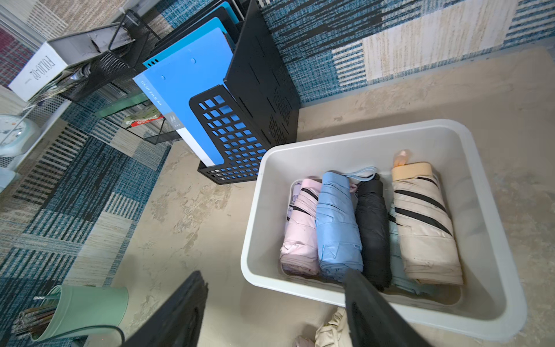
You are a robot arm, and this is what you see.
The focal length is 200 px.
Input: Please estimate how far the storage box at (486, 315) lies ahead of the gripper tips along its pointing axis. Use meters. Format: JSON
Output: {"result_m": 0.042}
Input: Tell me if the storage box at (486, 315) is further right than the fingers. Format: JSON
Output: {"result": true}
